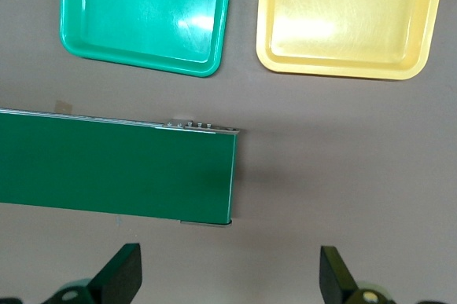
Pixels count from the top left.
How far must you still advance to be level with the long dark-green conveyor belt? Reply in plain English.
About 30.9 cm.

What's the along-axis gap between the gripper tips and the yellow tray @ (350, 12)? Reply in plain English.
Approx. 33.8 cm.

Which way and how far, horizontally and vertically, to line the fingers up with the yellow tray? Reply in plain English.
Shift it 16.6 cm to the right and 22.7 cm up.

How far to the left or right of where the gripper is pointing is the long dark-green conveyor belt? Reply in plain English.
Maybe 19.5 cm to the left.

